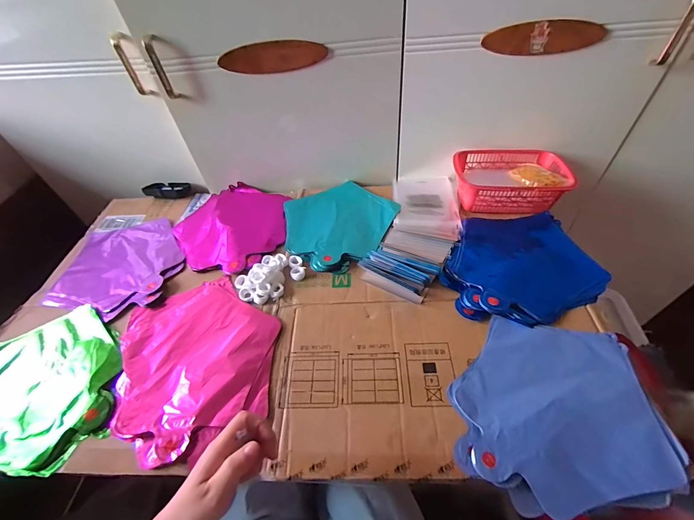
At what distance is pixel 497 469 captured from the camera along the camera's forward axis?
370 mm

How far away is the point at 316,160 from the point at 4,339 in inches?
26.22

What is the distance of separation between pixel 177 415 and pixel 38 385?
0.796 ft

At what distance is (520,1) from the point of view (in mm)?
580

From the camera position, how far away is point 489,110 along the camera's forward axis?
2.145ft

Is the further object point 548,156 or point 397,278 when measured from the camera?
point 548,156

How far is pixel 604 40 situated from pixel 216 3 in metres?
0.661

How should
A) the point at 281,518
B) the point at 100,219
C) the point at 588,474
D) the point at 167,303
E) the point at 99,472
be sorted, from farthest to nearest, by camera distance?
the point at 100,219, the point at 167,303, the point at 281,518, the point at 99,472, the point at 588,474

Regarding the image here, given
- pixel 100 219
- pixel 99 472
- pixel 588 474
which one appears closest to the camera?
pixel 588 474

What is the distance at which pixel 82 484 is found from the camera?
1025mm

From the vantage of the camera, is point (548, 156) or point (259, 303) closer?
point (259, 303)

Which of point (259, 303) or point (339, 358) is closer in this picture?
point (339, 358)

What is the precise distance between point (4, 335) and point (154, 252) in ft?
0.881

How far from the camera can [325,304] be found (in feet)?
1.791

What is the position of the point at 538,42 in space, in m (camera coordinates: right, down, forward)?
(0.327, -0.371, 0.550)

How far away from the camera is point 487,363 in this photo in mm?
457

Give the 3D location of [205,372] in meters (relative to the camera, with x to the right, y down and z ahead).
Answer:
(-0.207, 0.165, 0.473)

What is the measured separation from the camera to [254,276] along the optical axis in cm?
56.8

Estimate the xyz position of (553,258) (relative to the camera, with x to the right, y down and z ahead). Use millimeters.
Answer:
(376, -3, 587)

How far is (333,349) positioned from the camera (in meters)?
0.494

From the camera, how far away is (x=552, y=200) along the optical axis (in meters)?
0.624

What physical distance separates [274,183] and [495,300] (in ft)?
1.827

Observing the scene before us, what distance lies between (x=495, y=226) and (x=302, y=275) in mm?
400
